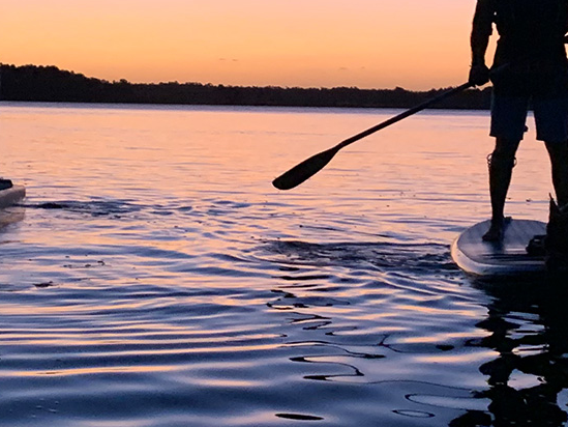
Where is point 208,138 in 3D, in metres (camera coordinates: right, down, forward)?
(-3.28, -3.25, 41.20)

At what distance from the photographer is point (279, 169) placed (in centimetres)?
2258

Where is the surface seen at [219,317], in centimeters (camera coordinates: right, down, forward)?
(-43, 69, 634)

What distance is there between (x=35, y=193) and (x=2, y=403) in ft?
38.2

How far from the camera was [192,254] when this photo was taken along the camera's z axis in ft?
30.4

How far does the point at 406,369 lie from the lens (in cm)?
509

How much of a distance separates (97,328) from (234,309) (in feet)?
3.59

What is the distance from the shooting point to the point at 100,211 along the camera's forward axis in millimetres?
12869

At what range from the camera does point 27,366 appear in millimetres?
4902

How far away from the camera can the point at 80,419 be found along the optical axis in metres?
4.01

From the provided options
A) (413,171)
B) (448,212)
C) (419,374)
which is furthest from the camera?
(413,171)

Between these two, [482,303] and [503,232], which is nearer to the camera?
[482,303]

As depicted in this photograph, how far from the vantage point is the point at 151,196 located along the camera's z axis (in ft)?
49.4

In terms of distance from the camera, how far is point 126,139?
3760cm

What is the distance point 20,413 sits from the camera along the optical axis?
13.3 ft

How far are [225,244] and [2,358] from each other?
16.8 feet

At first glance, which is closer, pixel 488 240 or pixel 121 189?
pixel 488 240

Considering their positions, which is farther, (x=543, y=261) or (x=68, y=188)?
(x=68, y=188)

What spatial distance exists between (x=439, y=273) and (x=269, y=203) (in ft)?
21.3

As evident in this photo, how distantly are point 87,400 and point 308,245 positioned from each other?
5857mm

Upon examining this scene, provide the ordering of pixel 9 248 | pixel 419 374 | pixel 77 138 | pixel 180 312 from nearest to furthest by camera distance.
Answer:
1. pixel 419 374
2. pixel 180 312
3. pixel 9 248
4. pixel 77 138

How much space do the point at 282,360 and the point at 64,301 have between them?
7.20ft

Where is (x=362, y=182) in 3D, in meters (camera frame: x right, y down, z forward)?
(1.49, -0.59, 18.49)
